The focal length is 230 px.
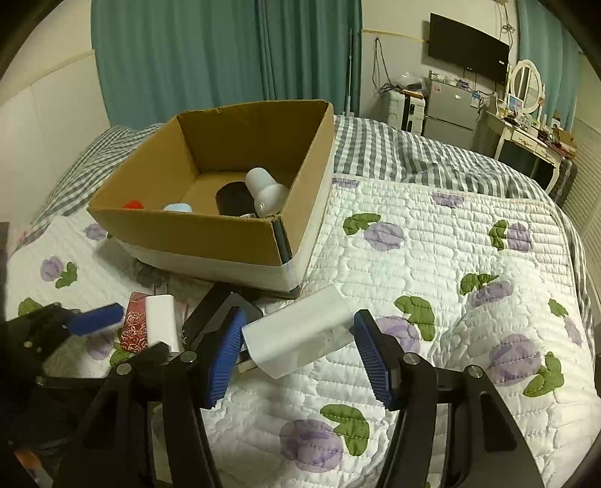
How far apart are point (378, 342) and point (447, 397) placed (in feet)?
0.120

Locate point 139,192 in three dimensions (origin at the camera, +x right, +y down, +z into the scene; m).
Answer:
(-0.197, -0.073, 0.227)

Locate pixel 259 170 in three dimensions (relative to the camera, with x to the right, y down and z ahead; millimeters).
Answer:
(-49, -99, 267)

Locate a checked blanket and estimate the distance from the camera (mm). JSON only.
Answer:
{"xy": [394, 150], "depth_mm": 359}

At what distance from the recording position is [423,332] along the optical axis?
0.559 feet

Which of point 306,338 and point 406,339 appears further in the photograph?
point 406,339

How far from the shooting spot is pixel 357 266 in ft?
0.714

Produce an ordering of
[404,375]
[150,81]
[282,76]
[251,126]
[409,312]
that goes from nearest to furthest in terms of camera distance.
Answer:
[404,375] < [409,312] < [251,126] < [150,81] < [282,76]

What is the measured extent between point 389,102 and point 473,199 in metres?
1.479

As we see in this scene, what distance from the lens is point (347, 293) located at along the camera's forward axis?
0.654 feet

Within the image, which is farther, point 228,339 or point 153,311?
point 153,311

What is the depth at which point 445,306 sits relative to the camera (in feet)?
0.597

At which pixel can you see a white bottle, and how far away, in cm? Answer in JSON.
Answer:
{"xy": [267, 192], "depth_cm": 22.5}

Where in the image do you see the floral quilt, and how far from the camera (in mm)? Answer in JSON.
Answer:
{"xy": [451, 263], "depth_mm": 211}

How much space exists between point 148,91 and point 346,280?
1378 mm

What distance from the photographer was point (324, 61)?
1520mm

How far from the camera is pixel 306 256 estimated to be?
19.2cm

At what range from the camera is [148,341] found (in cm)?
14.8

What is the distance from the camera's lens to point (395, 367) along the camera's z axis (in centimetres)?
6.6

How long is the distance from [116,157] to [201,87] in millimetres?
1170
